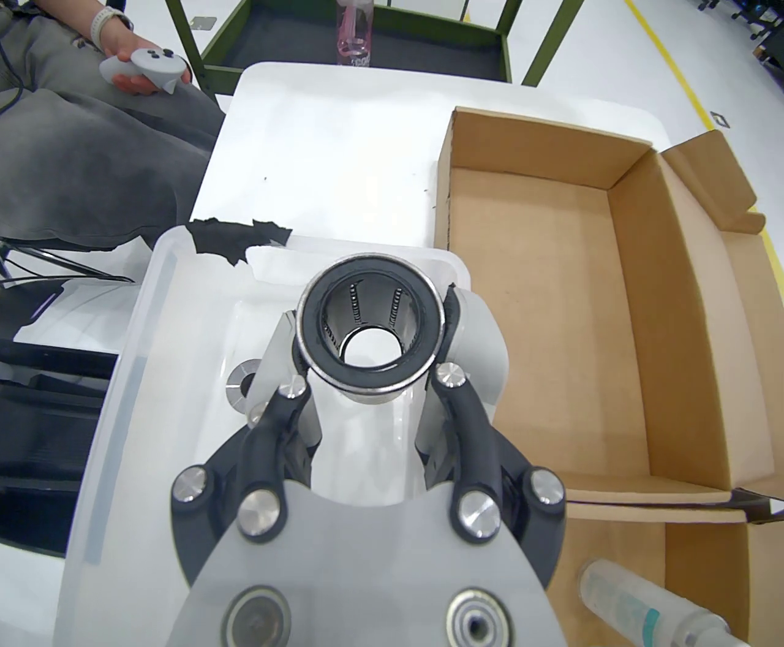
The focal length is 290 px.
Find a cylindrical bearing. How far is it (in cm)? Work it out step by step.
Location: (372, 375)
Edge pixels: (299, 301), (440, 348)
Apparent size = sqrt((440 - 299)^2 + (348 - 301)^2) = 149 px
Real size: about 5.3 cm
Depth = focal length * real size / apparent size = 290 * 5.3 / 149 = 10.3 cm
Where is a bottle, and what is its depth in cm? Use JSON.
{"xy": [637, 603], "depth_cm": 15.7}
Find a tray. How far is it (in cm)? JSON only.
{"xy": [123, 368], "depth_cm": 15.5}
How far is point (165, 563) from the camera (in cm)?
20.1
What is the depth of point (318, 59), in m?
0.661
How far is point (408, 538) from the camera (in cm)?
5.4
